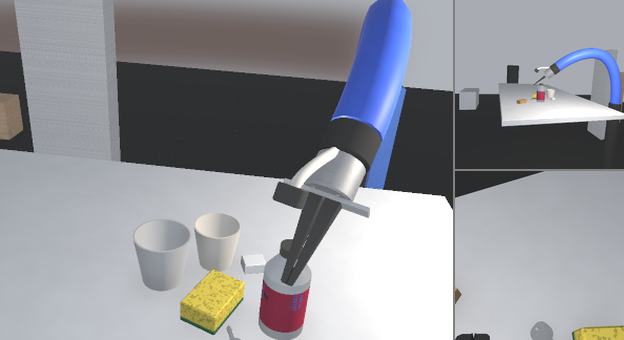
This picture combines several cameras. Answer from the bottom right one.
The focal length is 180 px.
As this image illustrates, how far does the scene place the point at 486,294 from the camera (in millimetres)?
224

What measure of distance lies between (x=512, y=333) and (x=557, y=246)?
0.440ft

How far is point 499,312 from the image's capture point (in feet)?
0.71

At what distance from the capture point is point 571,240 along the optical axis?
28.3 cm

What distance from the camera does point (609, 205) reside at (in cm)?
33.0

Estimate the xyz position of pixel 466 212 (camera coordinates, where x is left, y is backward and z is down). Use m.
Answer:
(0.116, -0.283, -0.070)

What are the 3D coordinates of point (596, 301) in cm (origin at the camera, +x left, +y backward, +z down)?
(-7.0, -24.2, 5.7)

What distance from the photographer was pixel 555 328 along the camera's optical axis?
218 mm

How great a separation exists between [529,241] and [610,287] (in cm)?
12.3

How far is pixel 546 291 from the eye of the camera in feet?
0.78

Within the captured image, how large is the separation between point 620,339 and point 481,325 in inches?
5.67

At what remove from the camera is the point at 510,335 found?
206 mm

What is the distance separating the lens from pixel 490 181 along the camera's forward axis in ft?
5.03

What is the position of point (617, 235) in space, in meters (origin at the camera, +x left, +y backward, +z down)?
(-0.116, -0.300, -0.030)

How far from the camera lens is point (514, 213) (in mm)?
295
